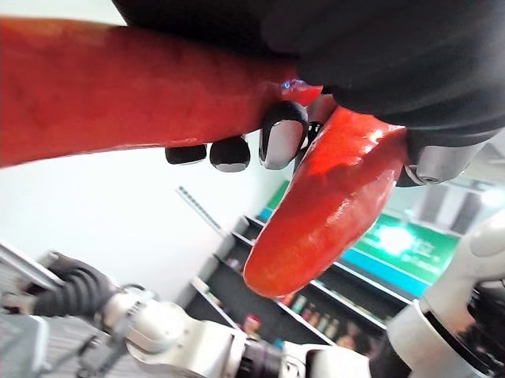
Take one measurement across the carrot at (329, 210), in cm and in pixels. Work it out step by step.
Actual size ≈ 3.9 cm
Endpoints: (288, 186), (365, 231)
Apparent size = √((365 - 288)² + (231 - 186)²) = 89 px
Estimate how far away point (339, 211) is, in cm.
9.0
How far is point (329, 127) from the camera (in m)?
0.109
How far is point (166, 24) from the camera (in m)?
0.067
